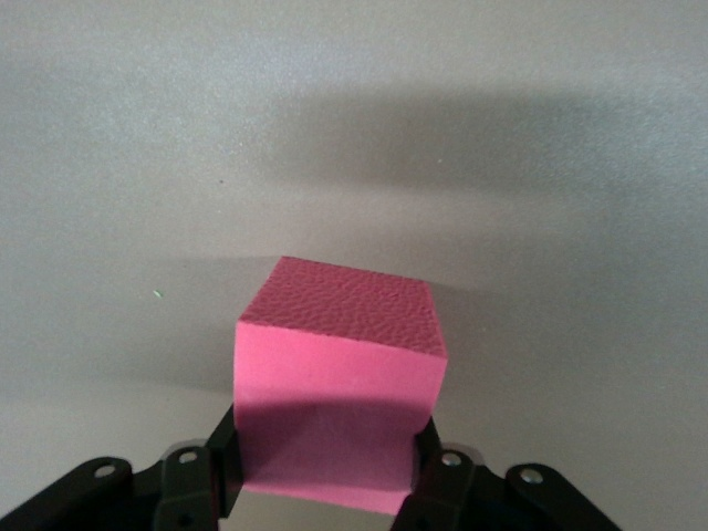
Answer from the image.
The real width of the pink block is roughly 6 cm.
